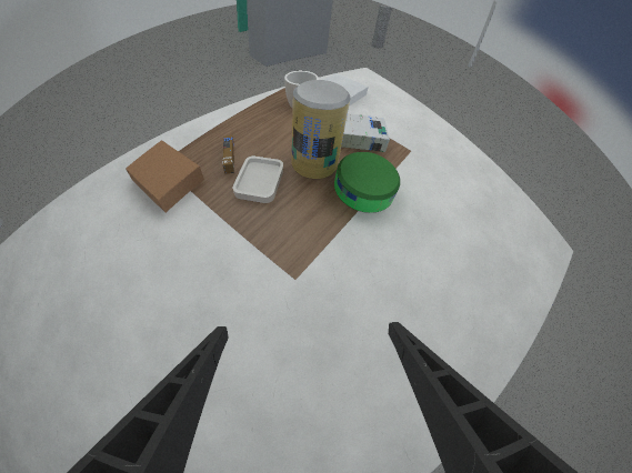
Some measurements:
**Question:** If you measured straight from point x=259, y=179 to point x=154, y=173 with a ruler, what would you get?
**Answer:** Approximately 14.8 centimetres

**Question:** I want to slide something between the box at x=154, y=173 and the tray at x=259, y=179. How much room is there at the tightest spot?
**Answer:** Approximately 5.2 centimetres

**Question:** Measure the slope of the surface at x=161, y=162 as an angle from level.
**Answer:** Approximately 0°

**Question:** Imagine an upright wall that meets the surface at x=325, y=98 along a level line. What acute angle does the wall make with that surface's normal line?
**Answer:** Approximately 1°

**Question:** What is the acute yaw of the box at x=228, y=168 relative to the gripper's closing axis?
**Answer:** Approximately 81°

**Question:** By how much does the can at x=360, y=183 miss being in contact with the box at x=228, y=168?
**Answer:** Approximately 14.1 centimetres

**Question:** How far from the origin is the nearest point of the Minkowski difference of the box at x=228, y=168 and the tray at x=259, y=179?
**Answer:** Approximately 1.2 centimetres

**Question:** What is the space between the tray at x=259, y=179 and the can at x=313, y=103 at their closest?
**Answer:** Approximately 1.3 centimetres

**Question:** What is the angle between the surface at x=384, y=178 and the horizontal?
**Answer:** Approximately 0°

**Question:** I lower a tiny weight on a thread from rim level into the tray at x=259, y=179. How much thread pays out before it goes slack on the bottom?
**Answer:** Approximately 0.8 centimetres

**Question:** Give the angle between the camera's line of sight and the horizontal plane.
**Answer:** Approximately 60°

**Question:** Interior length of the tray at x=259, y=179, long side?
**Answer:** Approximately 6.2 centimetres

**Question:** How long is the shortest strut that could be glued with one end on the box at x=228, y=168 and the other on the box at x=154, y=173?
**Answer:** Approximately 3.1 centimetres

